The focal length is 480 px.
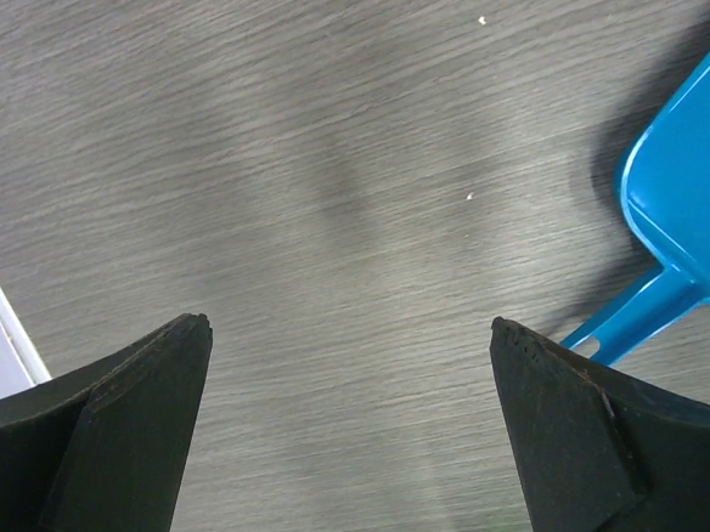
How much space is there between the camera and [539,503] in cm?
11.1

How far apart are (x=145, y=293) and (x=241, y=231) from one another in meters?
0.069

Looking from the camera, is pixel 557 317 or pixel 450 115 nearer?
pixel 450 115

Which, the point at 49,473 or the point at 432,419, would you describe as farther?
the point at 432,419

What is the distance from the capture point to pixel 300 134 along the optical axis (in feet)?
0.724

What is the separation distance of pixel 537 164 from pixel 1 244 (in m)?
0.286

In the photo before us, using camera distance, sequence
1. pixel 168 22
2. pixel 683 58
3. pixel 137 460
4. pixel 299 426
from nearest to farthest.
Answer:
pixel 137 460, pixel 683 58, pixel 168 22, pixel 299 426

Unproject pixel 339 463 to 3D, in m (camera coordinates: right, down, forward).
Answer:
(-0.009, 0.116, 0.278)

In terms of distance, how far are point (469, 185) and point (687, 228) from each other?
0.096 meters

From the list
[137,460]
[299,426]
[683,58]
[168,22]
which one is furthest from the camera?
[299,426]

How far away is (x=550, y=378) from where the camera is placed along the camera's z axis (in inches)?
4.10

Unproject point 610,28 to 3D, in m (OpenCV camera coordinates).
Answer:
(0.102, -0.094, 0.187)

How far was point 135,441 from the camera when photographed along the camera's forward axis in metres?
0.098

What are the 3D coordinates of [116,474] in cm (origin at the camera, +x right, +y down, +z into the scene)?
(-4.5, 4.0, 9.0)

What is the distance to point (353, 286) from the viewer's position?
241 mm

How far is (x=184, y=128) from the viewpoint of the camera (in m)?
0.229

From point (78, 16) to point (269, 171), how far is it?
112 mm

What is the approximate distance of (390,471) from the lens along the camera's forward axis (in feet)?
0.900

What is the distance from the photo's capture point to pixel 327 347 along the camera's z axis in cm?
25.4

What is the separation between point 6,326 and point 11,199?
0.265ft

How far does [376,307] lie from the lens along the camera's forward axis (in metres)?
0.242

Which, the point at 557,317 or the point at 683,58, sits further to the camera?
the point at 557,317

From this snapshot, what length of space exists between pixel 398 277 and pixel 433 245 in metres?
0.024
